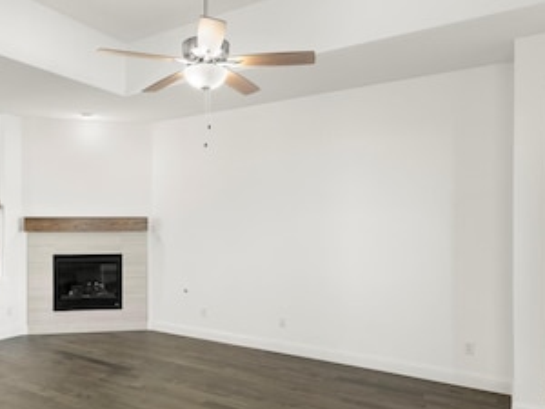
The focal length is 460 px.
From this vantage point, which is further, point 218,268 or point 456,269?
point 218,268

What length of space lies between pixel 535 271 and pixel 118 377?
3612 mm

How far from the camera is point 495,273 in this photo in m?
4.42

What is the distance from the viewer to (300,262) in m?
5.28

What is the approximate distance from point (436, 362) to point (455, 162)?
1.88m

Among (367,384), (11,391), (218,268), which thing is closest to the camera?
(11,391)

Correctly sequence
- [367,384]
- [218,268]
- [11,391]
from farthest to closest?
[218,268] > [367,384] > [11,391]

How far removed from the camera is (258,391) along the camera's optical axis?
4026 mm

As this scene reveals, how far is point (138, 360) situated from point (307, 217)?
2.42 m

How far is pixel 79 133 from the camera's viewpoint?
599 centimetres

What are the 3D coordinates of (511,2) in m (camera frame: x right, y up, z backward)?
(1.49, 1.28, -3.33)

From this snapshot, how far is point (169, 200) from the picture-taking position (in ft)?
20.3

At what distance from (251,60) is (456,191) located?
263cm

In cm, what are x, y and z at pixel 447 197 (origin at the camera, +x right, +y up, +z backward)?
(158, 5, -464)

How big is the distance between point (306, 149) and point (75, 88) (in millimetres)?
2544

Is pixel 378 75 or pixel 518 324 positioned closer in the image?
pixel 518 324

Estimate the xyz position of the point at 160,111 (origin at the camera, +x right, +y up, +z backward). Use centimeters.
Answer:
(-142, 114, -564)

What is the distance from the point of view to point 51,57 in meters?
3.95

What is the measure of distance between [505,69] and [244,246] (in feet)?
10.2

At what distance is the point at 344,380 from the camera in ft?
14.6

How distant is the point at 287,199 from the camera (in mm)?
5397

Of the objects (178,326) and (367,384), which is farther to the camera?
(178,326)

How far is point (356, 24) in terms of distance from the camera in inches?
147
